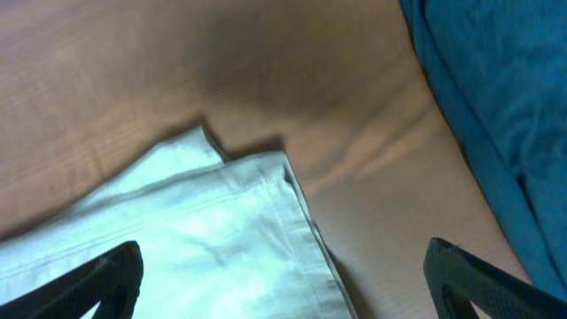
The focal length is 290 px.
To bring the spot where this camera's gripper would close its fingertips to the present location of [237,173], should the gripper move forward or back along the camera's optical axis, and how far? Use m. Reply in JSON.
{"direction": "forward", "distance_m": 0.121}

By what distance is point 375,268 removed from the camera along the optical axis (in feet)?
0.708

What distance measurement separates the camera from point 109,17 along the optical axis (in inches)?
8.46

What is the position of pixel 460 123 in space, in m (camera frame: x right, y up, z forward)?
(0.132, 0.025, 0.210)

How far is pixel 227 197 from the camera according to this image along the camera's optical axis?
215mm

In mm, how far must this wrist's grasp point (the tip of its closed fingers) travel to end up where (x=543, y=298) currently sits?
65

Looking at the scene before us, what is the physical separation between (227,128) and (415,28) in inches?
6.19

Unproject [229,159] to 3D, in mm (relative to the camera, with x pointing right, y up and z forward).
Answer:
(-38, -1, 215)

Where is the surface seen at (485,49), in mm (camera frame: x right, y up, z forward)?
(146, 77, 202)

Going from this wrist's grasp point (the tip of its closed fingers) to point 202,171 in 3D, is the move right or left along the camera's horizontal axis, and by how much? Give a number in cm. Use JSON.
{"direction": "left", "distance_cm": 5.8}

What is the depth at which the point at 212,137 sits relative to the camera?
0.216m

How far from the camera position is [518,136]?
0.657 ft

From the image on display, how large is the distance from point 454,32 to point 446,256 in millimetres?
184

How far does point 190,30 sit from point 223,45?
0.027 metres

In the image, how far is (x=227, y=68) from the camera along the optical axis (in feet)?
0.708

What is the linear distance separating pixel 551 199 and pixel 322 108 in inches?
6.72

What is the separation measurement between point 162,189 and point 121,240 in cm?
5.0

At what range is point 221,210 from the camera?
21.5cm

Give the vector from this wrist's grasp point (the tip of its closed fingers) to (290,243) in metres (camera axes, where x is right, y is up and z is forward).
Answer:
(0.007, -0.029, 0.121)

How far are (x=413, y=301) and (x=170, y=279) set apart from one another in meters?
0.184

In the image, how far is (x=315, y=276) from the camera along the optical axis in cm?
21.6

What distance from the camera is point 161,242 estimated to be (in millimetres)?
215
